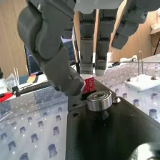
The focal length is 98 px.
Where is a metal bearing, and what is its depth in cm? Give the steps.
Location: (99, 101)
Opposite edges: (87, 101), (111, 101)
Size in pixels = 111 - 87 = 24 px
Physical size ≈ 2.2 cm
Depth = focal length × physical size / size in pixels = 98 × 2.2 / 24 = 9.0 cm
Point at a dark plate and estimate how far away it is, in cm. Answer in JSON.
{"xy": [106, 132], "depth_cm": 7.5}
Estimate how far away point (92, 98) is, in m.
0.094
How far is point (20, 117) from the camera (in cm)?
17.3
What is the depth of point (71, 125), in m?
0.095
